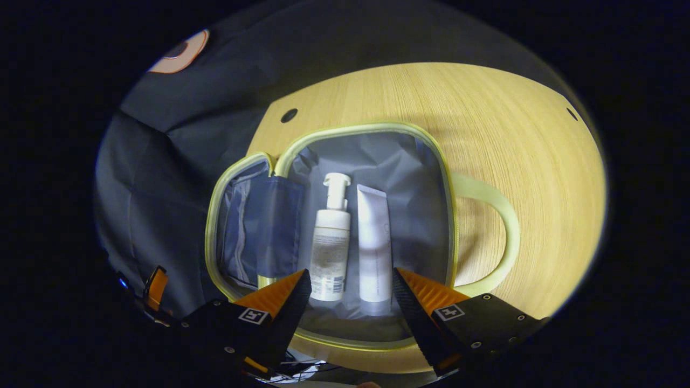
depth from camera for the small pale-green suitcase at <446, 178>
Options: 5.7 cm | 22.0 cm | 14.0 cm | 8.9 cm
14.0 cm
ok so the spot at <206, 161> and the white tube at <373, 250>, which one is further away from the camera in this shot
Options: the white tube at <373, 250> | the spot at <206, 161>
the spot at <206, 161>
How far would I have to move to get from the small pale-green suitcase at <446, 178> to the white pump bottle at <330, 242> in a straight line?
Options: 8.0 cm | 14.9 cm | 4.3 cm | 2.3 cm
14.9 cm
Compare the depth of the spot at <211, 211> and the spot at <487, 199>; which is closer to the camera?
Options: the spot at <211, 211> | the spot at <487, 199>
the spot at <487, 199>
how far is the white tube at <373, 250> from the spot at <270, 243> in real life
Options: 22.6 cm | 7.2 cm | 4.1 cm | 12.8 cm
12.8 cm
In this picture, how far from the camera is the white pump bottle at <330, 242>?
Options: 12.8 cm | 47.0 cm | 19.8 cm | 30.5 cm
19.8 cm
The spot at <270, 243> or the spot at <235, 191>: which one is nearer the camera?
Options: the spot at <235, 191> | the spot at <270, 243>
the spot at <270, 243>
